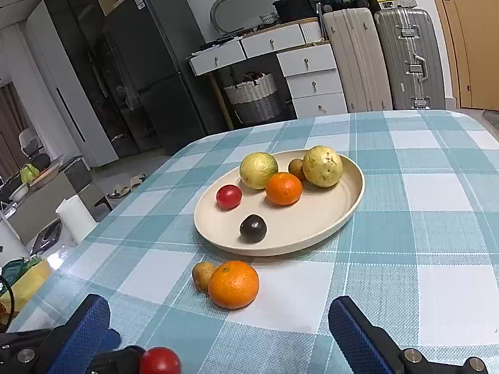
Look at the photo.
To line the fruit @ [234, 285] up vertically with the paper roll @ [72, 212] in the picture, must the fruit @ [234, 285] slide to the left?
yes
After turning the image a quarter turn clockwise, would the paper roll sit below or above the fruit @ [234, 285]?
above
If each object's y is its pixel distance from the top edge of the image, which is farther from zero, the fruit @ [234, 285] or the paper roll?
the fruit
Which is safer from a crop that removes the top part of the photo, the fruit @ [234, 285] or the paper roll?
the fruit
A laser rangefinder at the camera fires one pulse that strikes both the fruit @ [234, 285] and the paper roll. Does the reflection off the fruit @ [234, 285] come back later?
no
